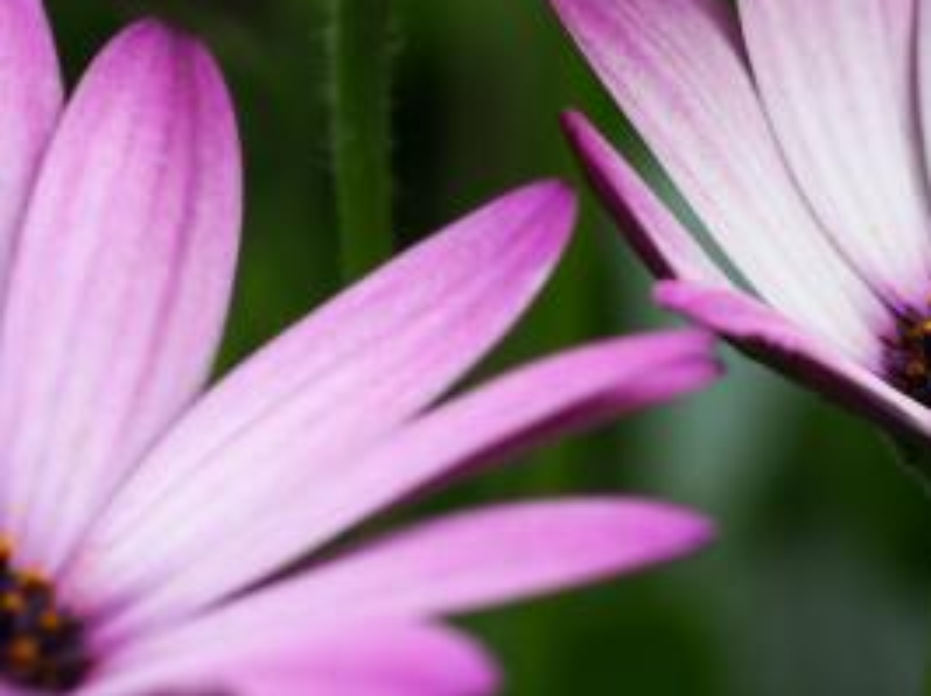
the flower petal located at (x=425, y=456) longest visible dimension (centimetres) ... 2.7
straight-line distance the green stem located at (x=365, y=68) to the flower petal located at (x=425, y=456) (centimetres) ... 4.8
